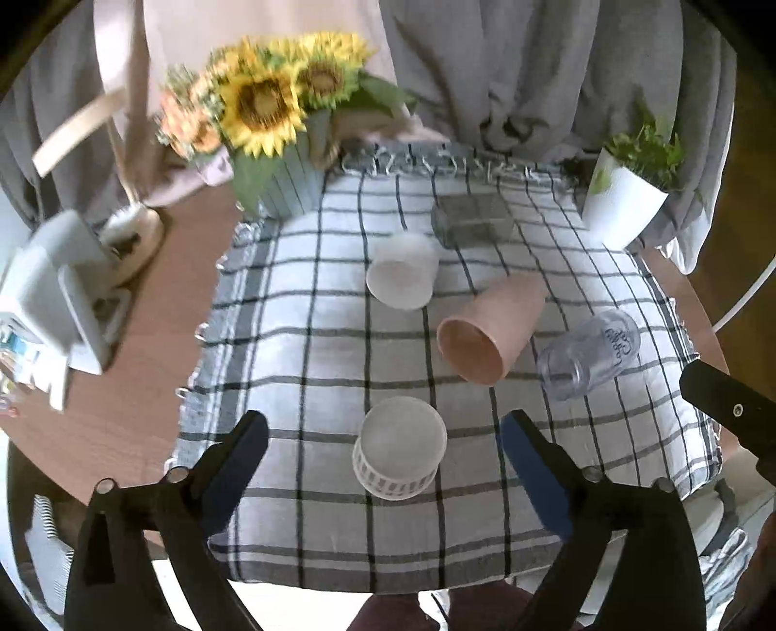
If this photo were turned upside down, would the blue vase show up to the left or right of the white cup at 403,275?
Right.
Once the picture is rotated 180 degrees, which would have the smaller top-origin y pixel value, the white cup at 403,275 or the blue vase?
The white cup.
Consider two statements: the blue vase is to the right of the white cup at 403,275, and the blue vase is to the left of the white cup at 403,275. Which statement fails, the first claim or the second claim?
The first claim.
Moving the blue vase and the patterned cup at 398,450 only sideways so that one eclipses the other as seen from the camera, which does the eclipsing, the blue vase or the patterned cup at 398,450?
The patterned cup.
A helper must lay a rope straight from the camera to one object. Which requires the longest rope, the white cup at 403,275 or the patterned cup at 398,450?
The white cup.
